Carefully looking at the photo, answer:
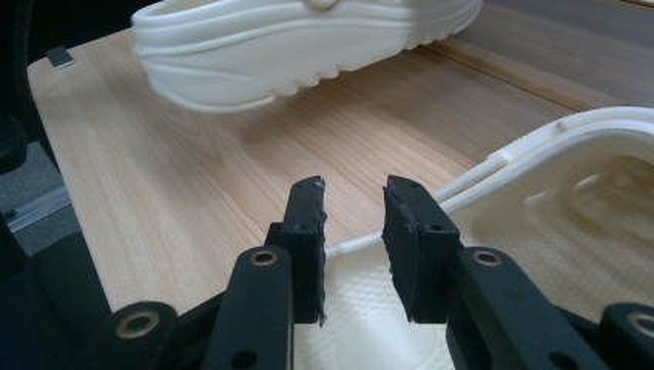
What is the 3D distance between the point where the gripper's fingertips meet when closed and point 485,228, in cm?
8.0

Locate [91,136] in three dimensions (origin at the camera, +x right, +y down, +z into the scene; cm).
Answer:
(-20.1, -4.1, 28.5)

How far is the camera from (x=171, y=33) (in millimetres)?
181

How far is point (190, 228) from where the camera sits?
0.698ft

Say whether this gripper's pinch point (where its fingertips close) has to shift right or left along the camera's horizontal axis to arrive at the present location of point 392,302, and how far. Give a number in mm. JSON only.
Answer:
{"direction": "right", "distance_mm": 22}

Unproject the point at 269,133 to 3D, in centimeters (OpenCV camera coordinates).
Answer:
(-4.5, -4.1, 26.6)

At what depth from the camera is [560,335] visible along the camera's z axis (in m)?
0.051

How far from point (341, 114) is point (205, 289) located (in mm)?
166

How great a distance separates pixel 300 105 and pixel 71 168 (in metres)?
0.187

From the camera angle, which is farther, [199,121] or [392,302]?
[199,121]

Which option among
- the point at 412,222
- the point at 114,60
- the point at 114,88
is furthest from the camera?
the point at 114,60

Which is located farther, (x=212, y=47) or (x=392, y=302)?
(x=212, y=47)

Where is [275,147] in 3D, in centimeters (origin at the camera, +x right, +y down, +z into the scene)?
(-3.9, -2.8, 25.5)

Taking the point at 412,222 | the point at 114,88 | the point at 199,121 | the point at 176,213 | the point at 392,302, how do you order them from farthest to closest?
the point at 114,88 → the point at 199,121 → the point at 176,213 → the point at 392,302 → the point at 412,222

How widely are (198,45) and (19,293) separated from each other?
0.268 m

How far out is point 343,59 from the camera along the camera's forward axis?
235 mm

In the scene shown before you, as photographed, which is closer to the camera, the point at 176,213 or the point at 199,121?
the point at 176,213

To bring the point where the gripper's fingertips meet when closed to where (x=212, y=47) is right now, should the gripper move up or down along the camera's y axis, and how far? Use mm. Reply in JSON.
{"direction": "up", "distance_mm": 85}

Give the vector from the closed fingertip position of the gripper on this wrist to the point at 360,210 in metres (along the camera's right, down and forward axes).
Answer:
(0.012, 0.010, 0.098)

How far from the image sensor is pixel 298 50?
21.4cm

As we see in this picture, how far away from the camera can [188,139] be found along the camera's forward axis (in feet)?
0.887

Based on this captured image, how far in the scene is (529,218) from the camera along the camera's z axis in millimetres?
165

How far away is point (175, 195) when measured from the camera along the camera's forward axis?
233 millimetres

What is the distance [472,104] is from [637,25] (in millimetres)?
207

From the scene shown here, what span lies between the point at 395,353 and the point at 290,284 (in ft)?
0.364

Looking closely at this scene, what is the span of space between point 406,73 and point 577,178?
0.182m

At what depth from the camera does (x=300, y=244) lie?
75mm
